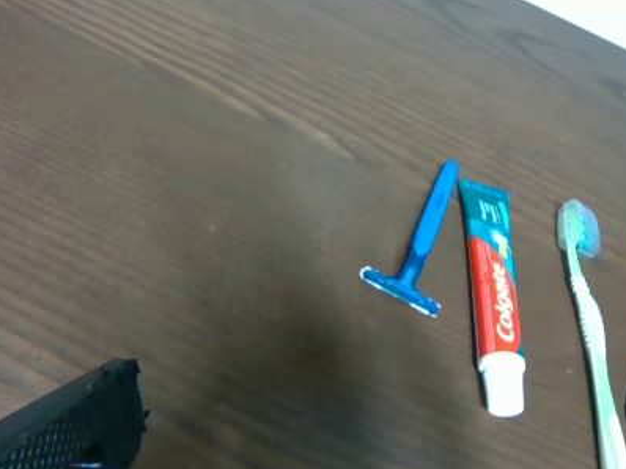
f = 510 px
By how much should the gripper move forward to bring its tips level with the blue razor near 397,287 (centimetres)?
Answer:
14.5 centimetres
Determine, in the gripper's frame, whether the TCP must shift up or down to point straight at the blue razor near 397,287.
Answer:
down
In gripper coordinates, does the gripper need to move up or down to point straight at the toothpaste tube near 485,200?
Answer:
down
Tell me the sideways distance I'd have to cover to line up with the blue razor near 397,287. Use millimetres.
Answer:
12 millimetres to the right
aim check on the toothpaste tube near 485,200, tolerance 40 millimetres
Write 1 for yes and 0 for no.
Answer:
0
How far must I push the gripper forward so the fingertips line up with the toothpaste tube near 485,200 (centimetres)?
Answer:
21.7 centimetres
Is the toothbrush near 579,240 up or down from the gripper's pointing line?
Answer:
down
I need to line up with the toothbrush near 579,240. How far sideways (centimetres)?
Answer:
13.0 centimetres to the right
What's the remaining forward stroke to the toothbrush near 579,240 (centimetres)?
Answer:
20.9 centimetres
